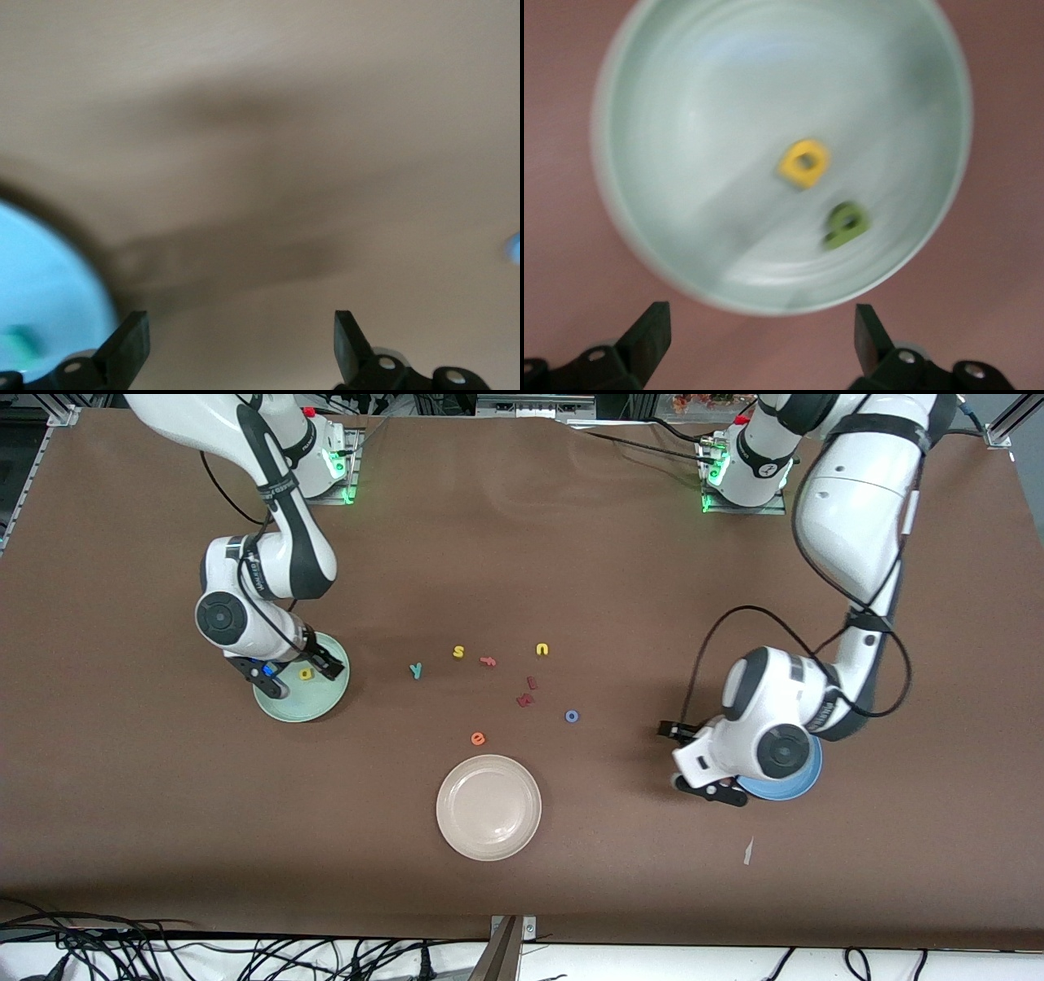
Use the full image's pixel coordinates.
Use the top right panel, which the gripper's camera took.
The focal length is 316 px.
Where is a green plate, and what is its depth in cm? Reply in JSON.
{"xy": [686, 123], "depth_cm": 17.3}
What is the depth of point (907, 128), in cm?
19.3
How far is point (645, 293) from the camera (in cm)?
21.0
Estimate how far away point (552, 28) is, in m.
0.155
